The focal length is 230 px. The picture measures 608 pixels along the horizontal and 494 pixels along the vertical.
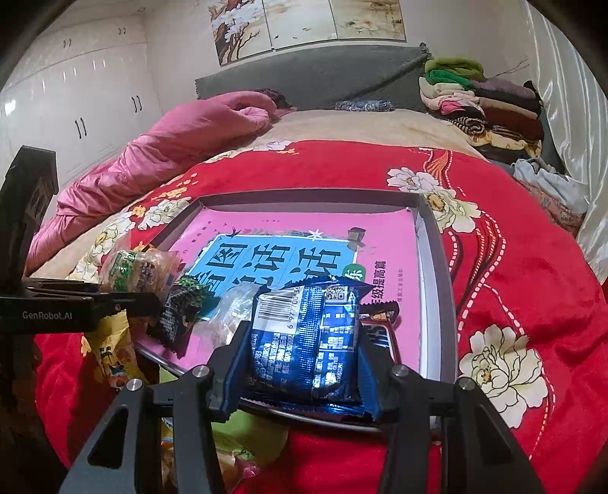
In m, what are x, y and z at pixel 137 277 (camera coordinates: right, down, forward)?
(-0.135, 0.009, 0.158)

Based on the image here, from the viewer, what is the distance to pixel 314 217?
0.870ft

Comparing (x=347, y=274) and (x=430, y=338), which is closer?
(x=430, y=338)

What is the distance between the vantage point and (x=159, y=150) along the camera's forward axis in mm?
588

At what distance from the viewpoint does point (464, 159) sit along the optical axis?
386mm

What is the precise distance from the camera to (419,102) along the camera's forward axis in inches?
51.96

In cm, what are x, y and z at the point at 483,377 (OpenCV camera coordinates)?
(13.4, 8.2, 11.7)

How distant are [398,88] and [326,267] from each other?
1.932 m

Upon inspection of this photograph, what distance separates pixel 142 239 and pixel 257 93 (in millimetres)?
1217

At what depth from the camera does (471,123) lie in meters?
0.911

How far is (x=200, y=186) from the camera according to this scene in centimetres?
43.2

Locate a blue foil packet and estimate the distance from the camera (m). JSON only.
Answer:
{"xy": [304, 338], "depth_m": 0.098}

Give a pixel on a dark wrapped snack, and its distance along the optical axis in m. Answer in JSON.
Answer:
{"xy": [182, 308], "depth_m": 0.174}

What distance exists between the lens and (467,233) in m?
0.200

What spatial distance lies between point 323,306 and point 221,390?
0.188 feet

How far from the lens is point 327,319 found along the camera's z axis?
101mm

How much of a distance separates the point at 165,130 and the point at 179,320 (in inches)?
28.79

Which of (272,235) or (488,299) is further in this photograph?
(272,235)

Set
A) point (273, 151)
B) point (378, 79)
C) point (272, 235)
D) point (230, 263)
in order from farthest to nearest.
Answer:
1. point (378, 79)
2. point (273, 151)
3. point (272, 235)
4. point (230, 263)
